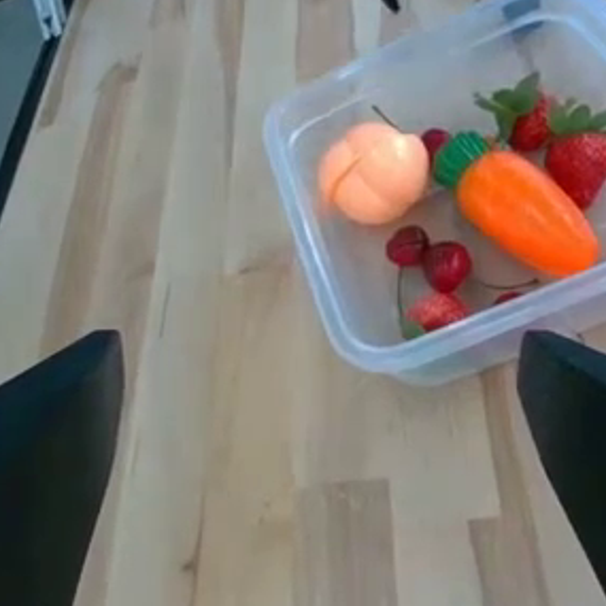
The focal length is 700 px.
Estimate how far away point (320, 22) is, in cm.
49.9
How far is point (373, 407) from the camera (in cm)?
31.4
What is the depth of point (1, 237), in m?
0.50
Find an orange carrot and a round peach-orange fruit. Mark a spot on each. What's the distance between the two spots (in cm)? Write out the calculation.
Orange carrot: pixel (530, 211), depth ≈ 30.0 cm
Round peach-orange fruit: pixel (373, 175), depth ≈ 33.7 cm
Offset in the image plane ≈ 6.6 cm
Depth offset = 33.7 - 30.0 = 3.7 cm
Distance = sqrt(offset in the image plane^2 + depth offset^2) = sqrt(6.6^2 + 3.7^2) = 7.6 cm
